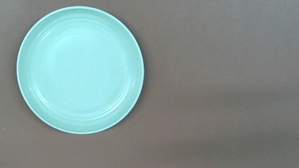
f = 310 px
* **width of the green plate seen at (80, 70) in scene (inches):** 7.9
